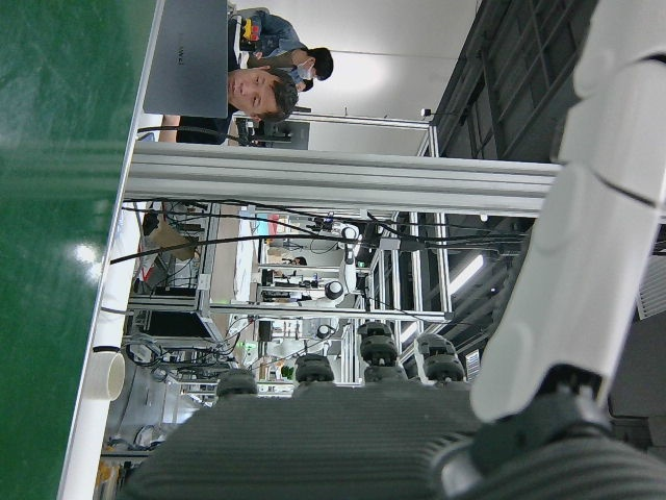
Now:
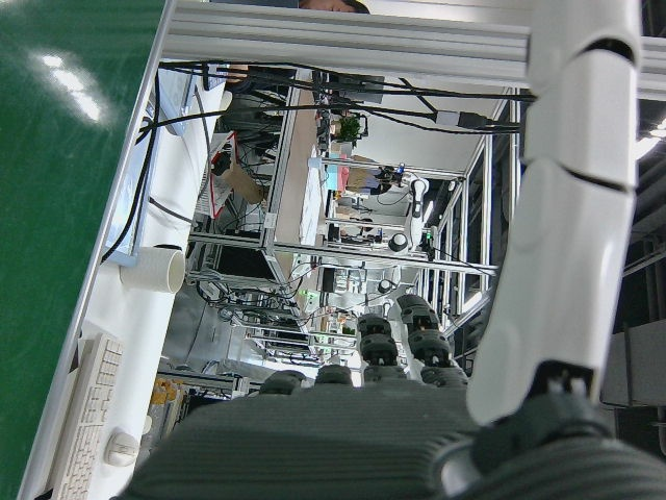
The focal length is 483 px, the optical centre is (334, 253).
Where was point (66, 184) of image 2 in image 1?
[40, 433]
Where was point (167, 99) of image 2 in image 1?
hidden
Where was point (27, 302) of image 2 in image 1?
out of view
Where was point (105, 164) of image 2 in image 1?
[74, 383]
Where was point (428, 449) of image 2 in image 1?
on the gripper
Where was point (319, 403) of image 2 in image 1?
on the gripper
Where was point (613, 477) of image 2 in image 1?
on the gripper
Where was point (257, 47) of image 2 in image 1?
[206, 187]
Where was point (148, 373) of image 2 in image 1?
[88, 482]
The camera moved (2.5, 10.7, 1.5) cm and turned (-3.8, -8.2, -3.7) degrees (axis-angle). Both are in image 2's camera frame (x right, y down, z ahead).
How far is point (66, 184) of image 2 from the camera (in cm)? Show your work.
Match in image 1: (40, 433)
Lens distortion: small
With the camera's turn undone = (40, 433) rotated by (3.8, 8.2, 3.7) degrees = (124, 371)
Shift in y = 371 − 184 = 187 px
Pixels from centre = 371 − 253 = 118 px
Depth = (focal length × move down − pixels from centre × move ahead) / shift = (483 × 10.7 − 118 × 1.5) / 187 = (5168.1 − 177) / 187 = 4991.1 / 187 = 26.7 cm
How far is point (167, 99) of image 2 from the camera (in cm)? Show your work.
Match in image 1: hidden, so can't triangulate
Depth ≈ 80.4 cm
